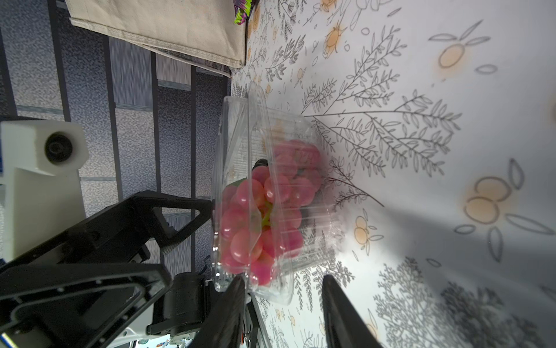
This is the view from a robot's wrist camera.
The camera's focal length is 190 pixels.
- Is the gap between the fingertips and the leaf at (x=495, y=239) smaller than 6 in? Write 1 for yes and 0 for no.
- 1
